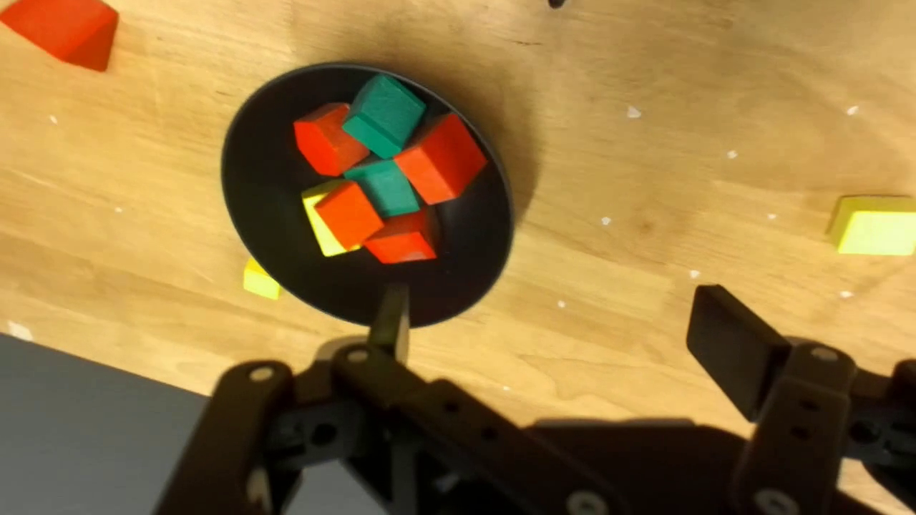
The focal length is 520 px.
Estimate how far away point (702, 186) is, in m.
0.316
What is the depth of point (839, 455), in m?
0.081
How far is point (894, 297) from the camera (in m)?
0.335
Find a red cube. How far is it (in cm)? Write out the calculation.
Position in the image: (332, 151)
Edge pixels: (315, 111), (346, 170)
Apparent size = √((346 − 315)² + (170 − 111)²) = 67 px
Actual size ≈ 3.7 cm
Depth = focal length × actual size / apparent size = 520 × 3.7 / 67 = 28.7 cm
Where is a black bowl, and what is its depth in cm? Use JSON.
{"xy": [338, 283], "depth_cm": 35.7}
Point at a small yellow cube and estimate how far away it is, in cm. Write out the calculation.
Position in the image: (255, 283)
Edge pixels: (244, 269), (274, 299)
Apparent size = √((274 − 244)² + (299 − 269)²) = 42 px
Actual size ≈ 3.2 cm
Depth = focal length × actual size / apparent size = 520 × 3.2 / 42 = 39.6 cm
